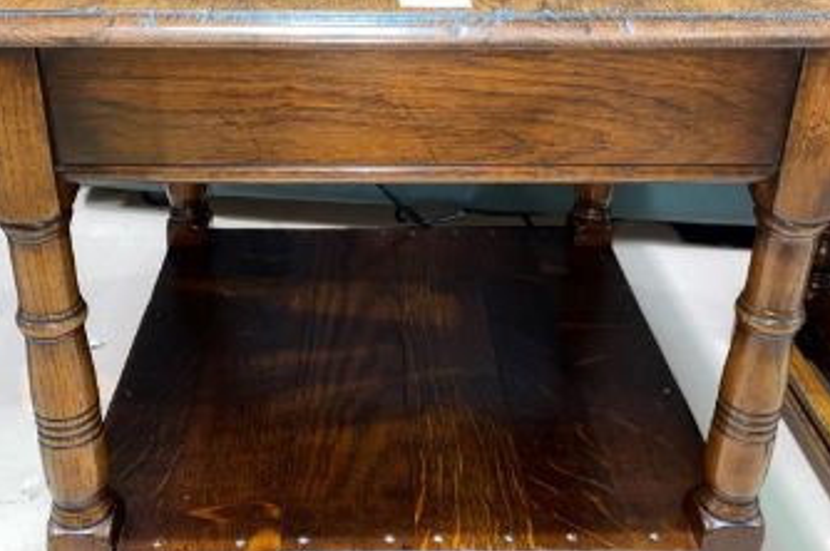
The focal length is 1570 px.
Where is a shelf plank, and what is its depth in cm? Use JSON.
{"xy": [401, 418], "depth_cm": 116.4}
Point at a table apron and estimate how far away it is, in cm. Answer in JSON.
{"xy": [418, 110], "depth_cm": 90.1}
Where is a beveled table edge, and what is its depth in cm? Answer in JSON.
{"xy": [421, 28], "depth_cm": 86.3}
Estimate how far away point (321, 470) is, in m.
1.10
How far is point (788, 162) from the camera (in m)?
0.92
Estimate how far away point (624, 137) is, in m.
0.91
